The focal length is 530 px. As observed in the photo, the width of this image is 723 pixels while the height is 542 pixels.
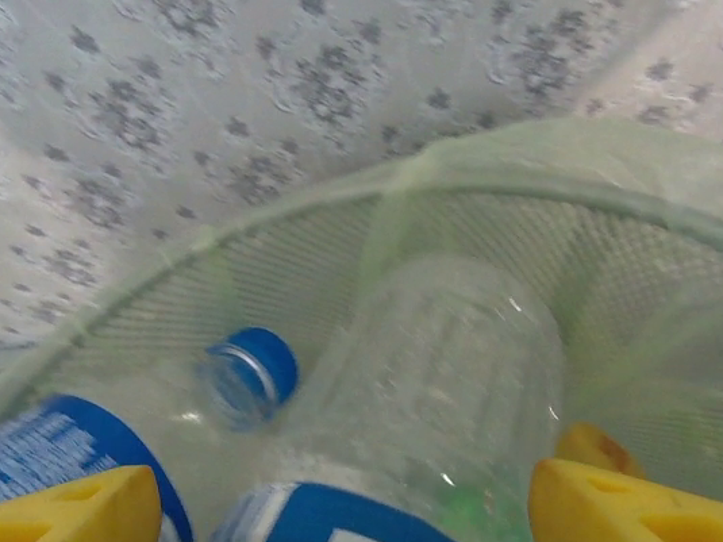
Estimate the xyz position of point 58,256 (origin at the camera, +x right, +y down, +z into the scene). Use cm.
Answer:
(-23.4, -1.2, 39.7)

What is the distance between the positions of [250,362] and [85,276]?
1.000 feet

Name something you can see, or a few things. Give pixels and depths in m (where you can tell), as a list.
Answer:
- lined bin [610, 195]: 0.151 m
- blue-capped bottle [250, 371]: 0.179 m
- blue label [304, 539]

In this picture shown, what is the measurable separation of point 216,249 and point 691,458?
0.18 m

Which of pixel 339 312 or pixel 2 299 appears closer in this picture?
pixel 339 312

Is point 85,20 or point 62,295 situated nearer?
point 85,20

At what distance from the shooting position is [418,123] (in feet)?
1.01

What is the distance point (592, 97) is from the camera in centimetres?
30.0

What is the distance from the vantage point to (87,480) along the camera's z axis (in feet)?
0.26

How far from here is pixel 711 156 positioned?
0.14 meters

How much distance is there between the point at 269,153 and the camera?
1.058ft

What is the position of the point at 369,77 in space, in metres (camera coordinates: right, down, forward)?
(0.004, -0.103, 0.284)

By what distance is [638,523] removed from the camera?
2.67 inches

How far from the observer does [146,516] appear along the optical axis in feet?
0.28

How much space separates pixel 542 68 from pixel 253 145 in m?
0.17

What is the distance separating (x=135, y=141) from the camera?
31.1 centimetres

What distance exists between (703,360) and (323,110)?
0.22 metres

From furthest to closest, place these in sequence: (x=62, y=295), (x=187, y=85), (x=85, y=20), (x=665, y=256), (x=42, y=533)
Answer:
(x=62, y=295) > (x=187, y=85) > (x=85, y=20) > (x=665, y=256) > (x=42, y=533)
